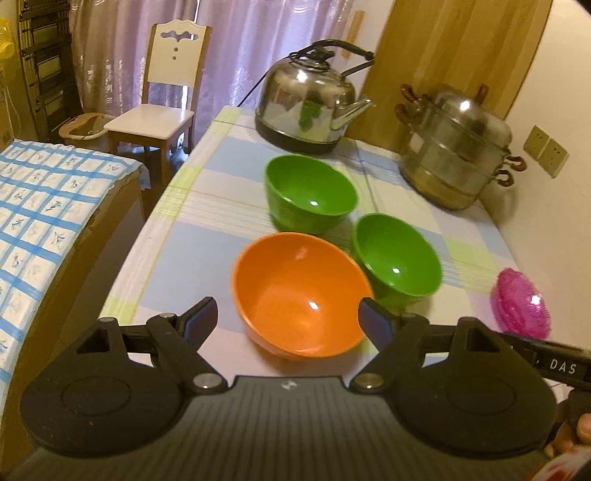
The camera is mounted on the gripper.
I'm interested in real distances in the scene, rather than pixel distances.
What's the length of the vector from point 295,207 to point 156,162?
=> They're about 143.2 cm apart.
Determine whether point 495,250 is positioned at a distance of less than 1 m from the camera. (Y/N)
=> Y
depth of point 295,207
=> I'd say 36.1 cm.
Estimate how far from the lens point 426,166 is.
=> Maybe 59.4 cm.
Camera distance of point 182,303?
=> Point 182,303 sits about 30.0 cm away.
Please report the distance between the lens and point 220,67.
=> The camera is 135.5 cm from point 220,67.
